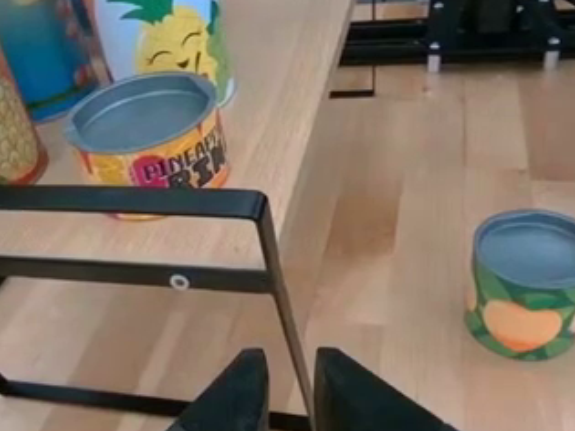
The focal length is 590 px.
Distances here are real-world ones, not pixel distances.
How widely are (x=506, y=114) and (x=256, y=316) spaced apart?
0.31 m

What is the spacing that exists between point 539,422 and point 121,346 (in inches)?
9.81

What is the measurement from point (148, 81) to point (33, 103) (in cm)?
8.5

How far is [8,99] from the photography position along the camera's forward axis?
253 mm

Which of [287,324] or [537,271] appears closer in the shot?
[287,324]

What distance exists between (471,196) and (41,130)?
0.31 metres

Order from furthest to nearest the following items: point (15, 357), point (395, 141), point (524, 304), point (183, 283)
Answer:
1. point (395, 141)
2. point (15, 357)
3. point (524, 304)
4. point (183, 283)

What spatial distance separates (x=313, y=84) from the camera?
12.32 inches

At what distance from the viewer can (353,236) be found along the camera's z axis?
0.44 meters

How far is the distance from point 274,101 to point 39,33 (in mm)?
125

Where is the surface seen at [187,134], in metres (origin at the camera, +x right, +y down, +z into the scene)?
(-0.038, -0.030, 0.224)

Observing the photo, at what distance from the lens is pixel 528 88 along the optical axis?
0.58 meters

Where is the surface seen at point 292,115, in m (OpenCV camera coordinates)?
(0.002, -0.047, 0.290)

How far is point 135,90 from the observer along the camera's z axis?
267 mm

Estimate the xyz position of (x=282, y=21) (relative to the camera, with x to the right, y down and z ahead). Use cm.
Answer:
(-0.5, -12.1, 38.3)

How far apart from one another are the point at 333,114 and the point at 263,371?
1.661 ft

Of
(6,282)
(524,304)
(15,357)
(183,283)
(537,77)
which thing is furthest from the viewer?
(537,77)

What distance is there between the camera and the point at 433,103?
0.58 metres

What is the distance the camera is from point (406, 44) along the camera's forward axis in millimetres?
642

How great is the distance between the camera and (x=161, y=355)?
0.37 m

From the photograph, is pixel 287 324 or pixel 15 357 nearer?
pixel 287 324

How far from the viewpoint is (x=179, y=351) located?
0.37 meters

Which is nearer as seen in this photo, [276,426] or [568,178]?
[276,426]
